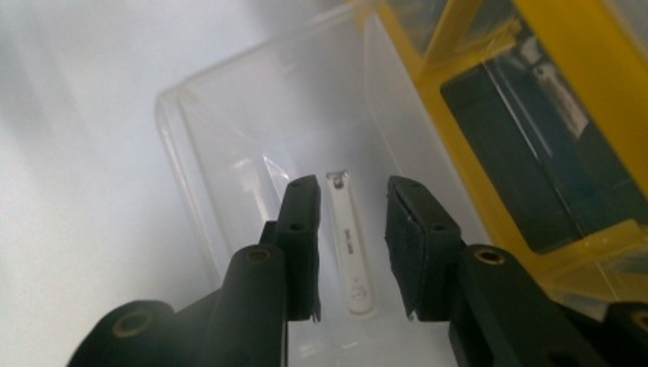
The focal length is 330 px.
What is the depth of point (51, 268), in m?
0.202
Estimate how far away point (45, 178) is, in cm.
21.2
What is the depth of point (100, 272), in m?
0.199
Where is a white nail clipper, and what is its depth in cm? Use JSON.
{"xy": [349, 246], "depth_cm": 15.6}
